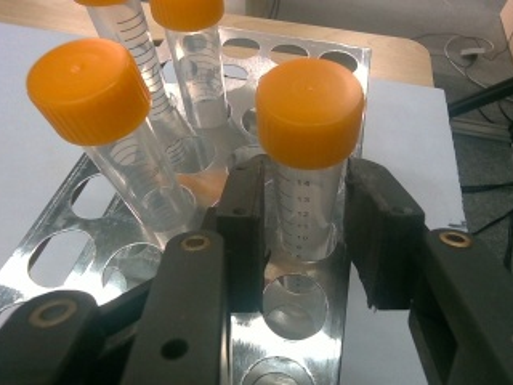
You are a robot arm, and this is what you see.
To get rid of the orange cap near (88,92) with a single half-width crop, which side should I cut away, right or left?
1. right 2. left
2
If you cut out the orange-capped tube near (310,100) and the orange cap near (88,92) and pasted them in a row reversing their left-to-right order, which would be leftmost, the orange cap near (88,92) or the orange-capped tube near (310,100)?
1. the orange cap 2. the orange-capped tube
2
